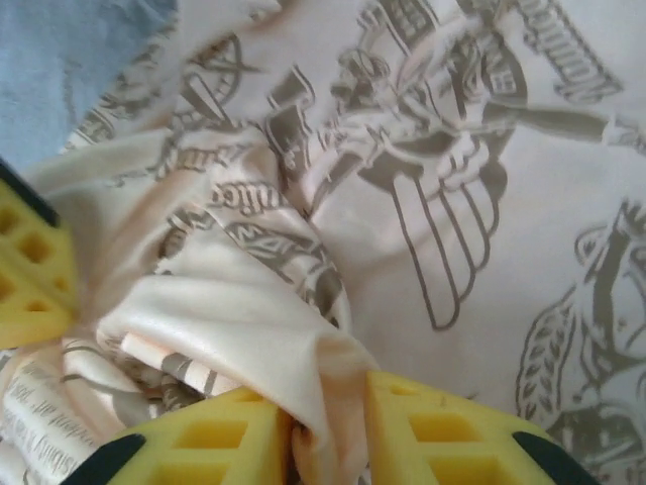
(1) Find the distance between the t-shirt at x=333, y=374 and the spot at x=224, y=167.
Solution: 4 inches
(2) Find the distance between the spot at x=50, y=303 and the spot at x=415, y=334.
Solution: 5 inches
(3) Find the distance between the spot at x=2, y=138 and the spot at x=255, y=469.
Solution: 15 inches
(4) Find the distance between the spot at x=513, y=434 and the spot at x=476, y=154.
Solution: 4 inches
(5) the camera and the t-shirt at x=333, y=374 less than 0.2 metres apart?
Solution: yes
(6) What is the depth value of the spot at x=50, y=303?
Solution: 5 inches
